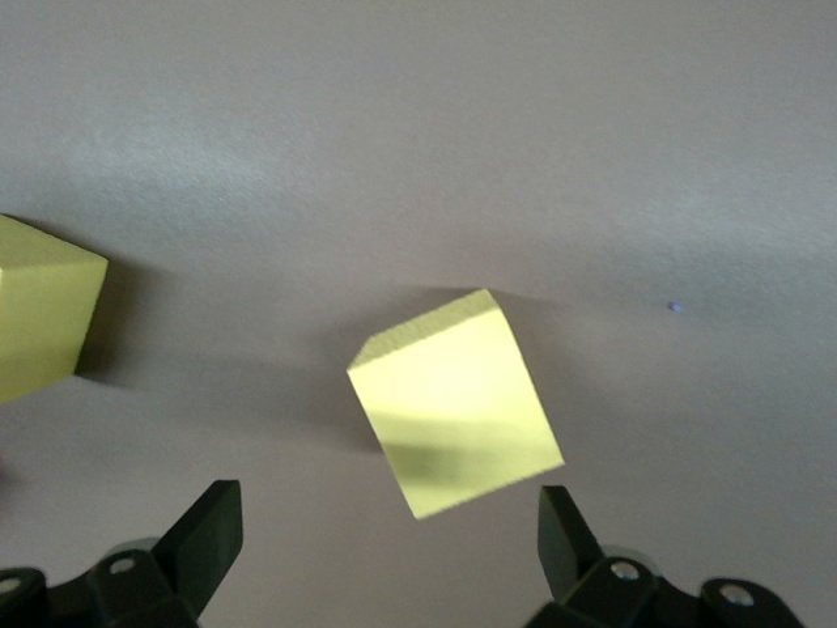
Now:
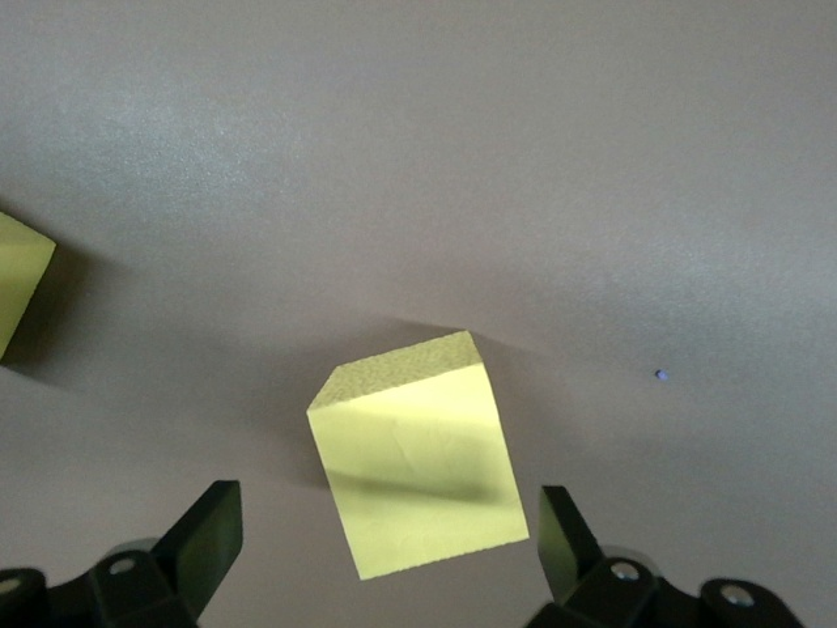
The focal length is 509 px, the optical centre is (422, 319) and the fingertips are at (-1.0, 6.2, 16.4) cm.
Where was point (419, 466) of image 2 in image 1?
[454, 411]
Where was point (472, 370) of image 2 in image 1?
[491, 316]
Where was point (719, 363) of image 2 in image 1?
[730, 288]
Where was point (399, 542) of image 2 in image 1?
[446, 481]
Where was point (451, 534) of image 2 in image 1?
[492, 468]
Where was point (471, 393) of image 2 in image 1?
[492, 337]
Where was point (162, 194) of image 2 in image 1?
[194, 202]
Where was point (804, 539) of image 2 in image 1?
out of view
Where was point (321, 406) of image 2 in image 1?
[359, 365]
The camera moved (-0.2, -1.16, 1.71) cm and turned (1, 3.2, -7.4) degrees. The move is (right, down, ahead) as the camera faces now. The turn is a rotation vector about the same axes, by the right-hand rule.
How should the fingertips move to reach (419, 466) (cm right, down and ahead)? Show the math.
Same point in image 1: (454, 411)
Lens distortion: small
Without the rotation = (454, 411) rotated by (-1, -3.2, 7.4) degrees = (413, 422)
Parallax in y = 422 − 466 = -44 px
Pixels from centre = 422 − 319 = 103 px
Depth = (focal length × move down − pixels from centre × move ahead) ÷ parallax = (509 × (-1.16) − 103 × 1.71) ÷ (-44) = (-590.44 − 176.13) ÷ (-44) = -766.57 ÷ (-44) = 17.4 cm
Right of the camera = (x − centre x) × depth ÷ focal length = (419 − 422) × 17.4 ÷ 509 = -0.1 cm
Down from the camera = (y − centre y) × depth ÷ focal length = (466 − 319) × 17.4 ÷ 509 = 5.0 cm
Offset = (right, down, depth) − fingertips = (-0.1, 5.0, 17.4) − (-1.0, 6.2, 16.4) = (0.9, -1.2, 1.0) cm
Would the fingertips close on that exact spot? maybe
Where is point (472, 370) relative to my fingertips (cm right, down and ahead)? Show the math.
Same point in image 1: (491, 316)
Lens distortion: small
Without the rotation = (491, 316) rotated by (-1, -3.2, 7.4) degrees = (462, 332)
Parallax in y = 332 − 370 = -38 px
Pixels from centre = 332 − 319 = 13 px
Depth = (focal length × move down − pixels from centre × move ahead) ÷ parallax = (509 × (-1.16) − 13 × 1.71) ÷ (-38) = (-590.44 − 22.23) ÷ (-38) = -612.67 ÷ (-38) = 16.1 cm
Right of the camera = (x − centre x) × depth ÷ focal length = (472 − 422) × 16.1 ÷ 509 = 1.6 cm
Down from the camera = (y − centre y) × depth ÷ focal length = (370 − 319) × 16.1 ÷ 509 = 1.6 cm
Offset = (right, down, depth) − fingertips = (1.6, 1.6, 16.1) − (-1.0, 6.2, 16.4) = (2.6, -4.6, -0.3) cm
Would the fingertips close on that exact spot? no
